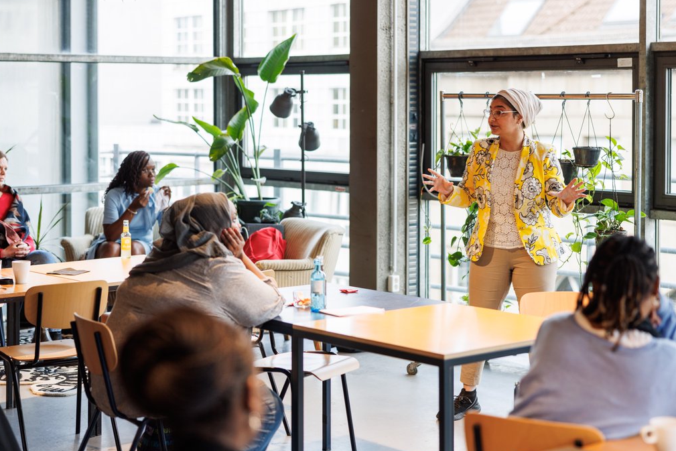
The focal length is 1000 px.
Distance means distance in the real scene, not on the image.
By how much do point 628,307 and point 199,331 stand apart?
1.13 meters

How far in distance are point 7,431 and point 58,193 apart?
191 inches

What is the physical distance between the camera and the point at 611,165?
19.3ft

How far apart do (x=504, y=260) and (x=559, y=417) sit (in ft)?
8.84

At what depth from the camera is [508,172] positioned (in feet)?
17.0

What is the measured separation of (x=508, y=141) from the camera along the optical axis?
520cm

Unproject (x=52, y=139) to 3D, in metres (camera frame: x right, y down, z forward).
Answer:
(-2.27, -0.69, 7.98)

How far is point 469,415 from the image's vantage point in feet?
8.77

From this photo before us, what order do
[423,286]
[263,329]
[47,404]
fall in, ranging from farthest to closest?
[423,286], [47,404], [263,329]

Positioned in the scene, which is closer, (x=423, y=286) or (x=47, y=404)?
(x=47, y=404)

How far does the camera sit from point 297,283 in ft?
21.9

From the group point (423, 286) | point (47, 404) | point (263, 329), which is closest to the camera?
point (263, 329)

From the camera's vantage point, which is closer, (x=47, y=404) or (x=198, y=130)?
(x=47, y=404)

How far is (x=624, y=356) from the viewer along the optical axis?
8.02 feet

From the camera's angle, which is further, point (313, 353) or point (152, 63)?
point (152, 63)

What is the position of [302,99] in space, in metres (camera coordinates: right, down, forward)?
(-0.26, -0.93, 7.41)

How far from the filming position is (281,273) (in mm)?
6621

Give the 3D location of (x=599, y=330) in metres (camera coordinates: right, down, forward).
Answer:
(0.65, 0.26, 2.48)

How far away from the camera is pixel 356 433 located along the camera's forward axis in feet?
16.5

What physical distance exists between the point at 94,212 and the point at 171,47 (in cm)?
168

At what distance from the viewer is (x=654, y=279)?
2497mm

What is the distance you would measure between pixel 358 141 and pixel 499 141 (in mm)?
1805

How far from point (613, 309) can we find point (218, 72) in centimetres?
576
